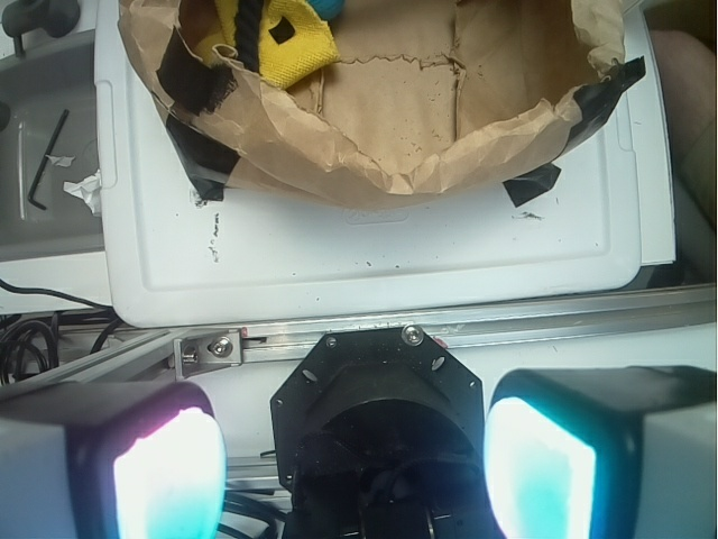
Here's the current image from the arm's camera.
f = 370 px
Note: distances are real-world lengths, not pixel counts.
| direct distance the point at (579, 194)–the point at (292, 61) | 24.9 cm |
| the point at (411, 85) depth | 28.6 cm |
| the point at (333, 92) depth value | 28.5 cm |
| the point at (362, 118) depth from viewpoint | 28.5 cm |
| the point at (579, 194) z distance from camera | 29.1 cm |
| the point at (128, 212) camera distance | 29.1 cm |
